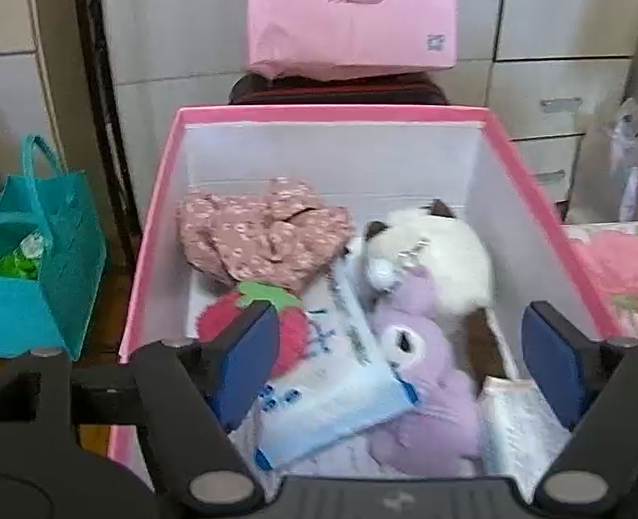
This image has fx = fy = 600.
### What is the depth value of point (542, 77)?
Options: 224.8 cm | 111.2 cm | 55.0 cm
111.2 cm

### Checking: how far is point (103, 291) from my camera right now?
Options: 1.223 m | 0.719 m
1.223 m

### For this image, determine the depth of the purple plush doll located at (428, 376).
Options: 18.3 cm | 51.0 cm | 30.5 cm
30.5 cm

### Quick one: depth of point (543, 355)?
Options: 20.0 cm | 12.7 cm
12.7 cm

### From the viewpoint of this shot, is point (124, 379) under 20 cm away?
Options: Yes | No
Yes

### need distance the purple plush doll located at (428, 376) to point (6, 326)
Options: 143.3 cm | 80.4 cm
80.4 cm

